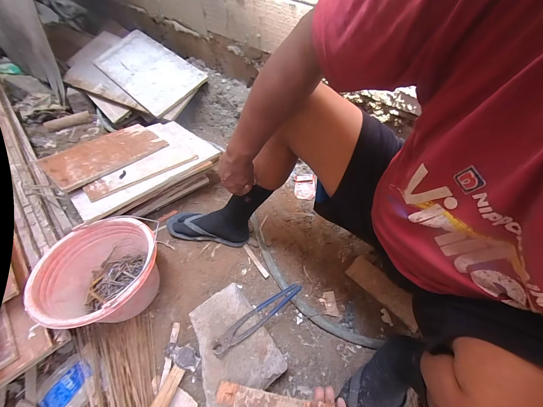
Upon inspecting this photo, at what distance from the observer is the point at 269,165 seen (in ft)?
1.774

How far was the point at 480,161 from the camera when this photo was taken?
205 mm

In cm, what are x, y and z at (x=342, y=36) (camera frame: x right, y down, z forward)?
(7.7, -18.1, 24.8)

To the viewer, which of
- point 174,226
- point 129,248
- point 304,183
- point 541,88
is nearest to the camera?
point 541,88

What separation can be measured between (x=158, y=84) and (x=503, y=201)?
53.34 inches

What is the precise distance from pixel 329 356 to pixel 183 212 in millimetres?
607

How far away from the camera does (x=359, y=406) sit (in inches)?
18.22

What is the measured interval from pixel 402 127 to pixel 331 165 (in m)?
0.395

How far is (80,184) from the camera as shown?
0.626 m

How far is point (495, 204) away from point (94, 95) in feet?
5.470

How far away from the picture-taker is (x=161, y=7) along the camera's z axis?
117.0 cm

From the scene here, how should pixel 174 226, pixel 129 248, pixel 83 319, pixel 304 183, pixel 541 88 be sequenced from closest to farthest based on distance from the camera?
pixel 541 88
pixel 83 319
pixel 129 248
pixel 174 226
pixel 304 183

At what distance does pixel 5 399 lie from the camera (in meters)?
0.512

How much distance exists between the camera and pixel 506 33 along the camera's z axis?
6.18 inches

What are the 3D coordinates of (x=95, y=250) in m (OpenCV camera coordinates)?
(-0.469, 0.126, 0.613)

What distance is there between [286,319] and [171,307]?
310mm

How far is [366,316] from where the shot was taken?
0.619 meters

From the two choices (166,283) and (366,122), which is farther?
(166,283)

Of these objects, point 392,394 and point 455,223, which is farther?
point 392,394

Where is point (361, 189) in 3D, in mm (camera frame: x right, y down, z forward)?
(200, -31, 510)

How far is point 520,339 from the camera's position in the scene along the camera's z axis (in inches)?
8.03

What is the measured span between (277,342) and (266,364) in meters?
0.124

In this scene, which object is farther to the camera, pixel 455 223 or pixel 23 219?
pixel 23 219
